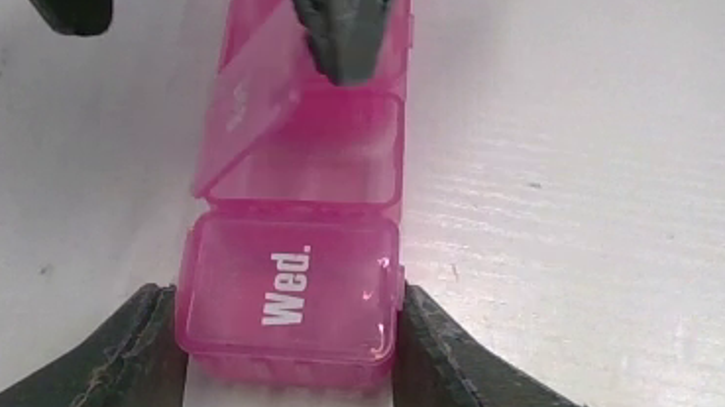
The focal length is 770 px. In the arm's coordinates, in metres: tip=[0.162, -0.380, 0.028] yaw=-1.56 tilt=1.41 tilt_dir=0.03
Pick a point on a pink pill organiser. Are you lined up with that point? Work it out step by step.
Pink pill organiser: pixel (291, 274)
Spot straight below the gripper: (290, 305)
Offset right in the picture ≈ 0.002 m
Offset up in the picture ≈ 0.000 m
Picture right, in the arm's axes = (cos(yaw), sin(yaw)) = (cos(-1.56), sin(-1.56)) = (0.011, -1.000)
Picture up, in the arm's axes = (-sin(yaw), cos(yaw)) = (1.000, 0.011)
Move = offset right × picture right + offset up × picture up = 0.002 × (0.011, -1.000) + 0.000 × (1.000, 0.011) = (0.000, -0.002) m
Goal = tip + move = (0.162, -0.380) + (0.000, -0.002) = (0.162, -0.382) m
Distance to move = √(0.000² + (-0.002)²) = 0.002 m
Lined up (within 0.02 m)? 0.002 < 0.02, so yes
